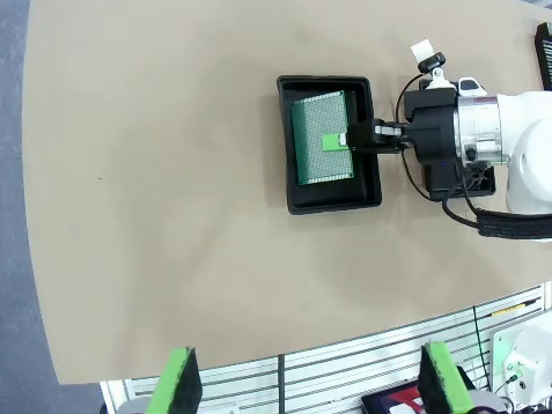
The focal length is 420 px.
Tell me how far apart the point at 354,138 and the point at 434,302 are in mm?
326

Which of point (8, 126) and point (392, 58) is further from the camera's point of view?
point (8, 126)

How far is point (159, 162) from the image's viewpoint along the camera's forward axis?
53.9 cm

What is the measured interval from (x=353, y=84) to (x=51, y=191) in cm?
44.7

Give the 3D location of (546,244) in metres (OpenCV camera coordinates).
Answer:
(0.537, 0.071, 0.704)

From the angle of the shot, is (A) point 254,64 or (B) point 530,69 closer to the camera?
(A) point 254,64

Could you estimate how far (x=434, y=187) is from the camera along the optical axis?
0.64m

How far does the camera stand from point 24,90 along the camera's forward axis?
492 mm

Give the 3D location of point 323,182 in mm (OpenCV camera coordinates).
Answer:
(67, -36, 591)

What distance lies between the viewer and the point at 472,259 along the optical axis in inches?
25.82

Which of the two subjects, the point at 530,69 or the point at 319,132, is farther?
the point at 530,69

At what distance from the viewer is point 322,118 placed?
55.2 cm

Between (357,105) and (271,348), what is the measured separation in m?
0.38

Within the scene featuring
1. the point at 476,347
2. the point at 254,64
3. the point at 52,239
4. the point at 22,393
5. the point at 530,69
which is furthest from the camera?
the point at 22,393

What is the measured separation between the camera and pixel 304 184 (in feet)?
1.91

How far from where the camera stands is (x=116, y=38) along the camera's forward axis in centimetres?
52.3

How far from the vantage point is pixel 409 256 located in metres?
0.62

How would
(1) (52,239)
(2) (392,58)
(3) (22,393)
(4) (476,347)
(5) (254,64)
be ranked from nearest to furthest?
1. (1) (52,239)
2. (5) (254,64)
3. (2) (392,58)
4. (4) (476,347)
5. (3) (22,393)

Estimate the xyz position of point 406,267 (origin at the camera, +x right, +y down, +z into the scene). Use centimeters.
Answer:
(20.4, 9.5, 62.4)

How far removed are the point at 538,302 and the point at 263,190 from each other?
2.511 ft

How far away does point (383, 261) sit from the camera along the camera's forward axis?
614mm

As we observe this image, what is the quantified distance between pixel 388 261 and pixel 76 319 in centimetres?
46.2

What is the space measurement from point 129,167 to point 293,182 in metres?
0.23
